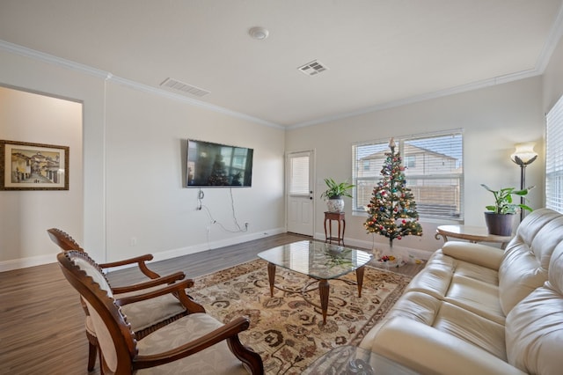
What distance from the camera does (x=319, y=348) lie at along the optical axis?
173cm

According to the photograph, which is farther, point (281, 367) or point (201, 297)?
point (201, 297)

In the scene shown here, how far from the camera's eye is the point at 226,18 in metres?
2.11

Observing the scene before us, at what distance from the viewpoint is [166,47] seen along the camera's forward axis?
8.43 ft

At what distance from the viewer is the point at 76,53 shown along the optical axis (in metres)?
2.71

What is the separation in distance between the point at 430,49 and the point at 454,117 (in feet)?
5.15

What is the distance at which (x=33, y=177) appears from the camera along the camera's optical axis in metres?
3.64

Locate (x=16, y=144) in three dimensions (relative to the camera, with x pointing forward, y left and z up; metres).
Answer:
(3.50, 4.03, 0.65)

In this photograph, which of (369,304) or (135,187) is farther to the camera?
(135,187)

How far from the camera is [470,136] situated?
3.52 meters

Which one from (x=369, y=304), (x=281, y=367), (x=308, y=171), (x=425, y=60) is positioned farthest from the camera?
(x=308, y=171)

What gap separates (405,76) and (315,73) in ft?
4.15

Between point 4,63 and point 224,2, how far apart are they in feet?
8.83

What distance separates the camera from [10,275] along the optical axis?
10.2 feet

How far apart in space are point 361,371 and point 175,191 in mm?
3823

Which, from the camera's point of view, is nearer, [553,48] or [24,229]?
[553,48]

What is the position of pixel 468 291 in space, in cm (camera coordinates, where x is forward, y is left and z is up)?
(169, -137, -76)

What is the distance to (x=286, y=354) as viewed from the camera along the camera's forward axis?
1681 millimetres

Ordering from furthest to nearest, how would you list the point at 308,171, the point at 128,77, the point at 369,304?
the point at 308,171 > the point at 128,77 > the point at 369,304

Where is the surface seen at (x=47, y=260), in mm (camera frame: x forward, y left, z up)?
(3670, 3715, -1154)

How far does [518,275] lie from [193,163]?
4.19 metres

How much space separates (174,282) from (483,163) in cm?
428

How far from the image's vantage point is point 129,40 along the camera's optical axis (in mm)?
2451
